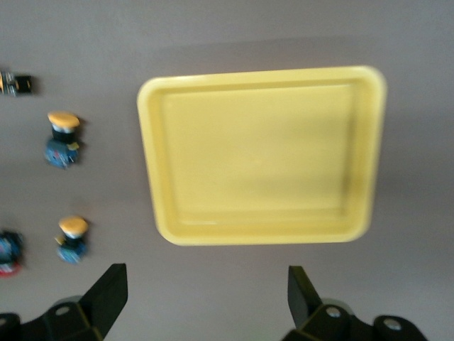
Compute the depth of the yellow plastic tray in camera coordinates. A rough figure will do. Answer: Approximately 42 centimetres.
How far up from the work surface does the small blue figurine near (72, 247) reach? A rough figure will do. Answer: Approximately 3 centimetres.
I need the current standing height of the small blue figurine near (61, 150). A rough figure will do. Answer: Approximately 3 centimetres.
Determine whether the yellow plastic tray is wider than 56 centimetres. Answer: No.
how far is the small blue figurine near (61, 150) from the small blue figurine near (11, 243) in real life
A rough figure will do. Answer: Approximately 23 centimetres.
